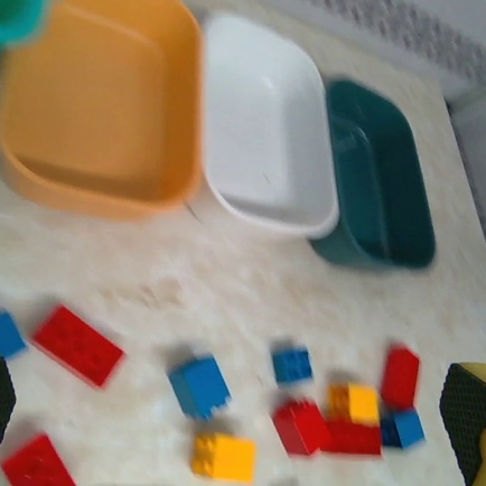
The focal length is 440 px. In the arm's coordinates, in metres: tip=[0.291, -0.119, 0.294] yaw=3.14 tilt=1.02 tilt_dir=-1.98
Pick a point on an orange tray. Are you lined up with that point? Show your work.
Orange tray: at (97, 105)
Going straight down, the gripper lands at: (12, 413)
Gap right in the image ≈ 0.023 m
Gap up in the image ≈ 0.274 m
Image right, in the arm's axes = (cos(yaw), sin(yaw)) = (cos(3.14), sin(3.14)) = (-1.000, 0.002)
Image up, in the arm's axes = (-sin(yaw), cos(yaw)) = (-0.002, -1.000)
Move = gap right × image right + gap up × image up = 0.023 × (-1.000, 0.002) + 0.274 × (-0.002, -1.000) = (-0.024, -0.274) m
New position = tip + move = (0.291, -0.119) + (-0.024, -0.274) = (0.267, -0.393) m
Distance to move = √((-0.024)² + (-0.274)²) = 0.275 m
Lined up (within 0.02 m)? 0.275 ≥ 0.02, so no
